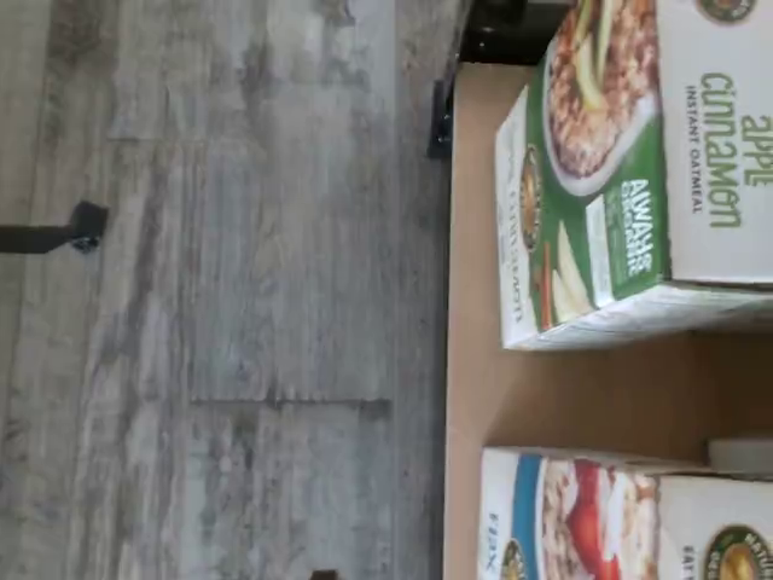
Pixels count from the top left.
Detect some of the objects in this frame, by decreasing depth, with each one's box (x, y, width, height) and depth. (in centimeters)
white oatmeal box: [478, 448, 295, 132]; 27.9 cm
green oatmeal box: [495, 0, 278, 348]; 22.5 cm

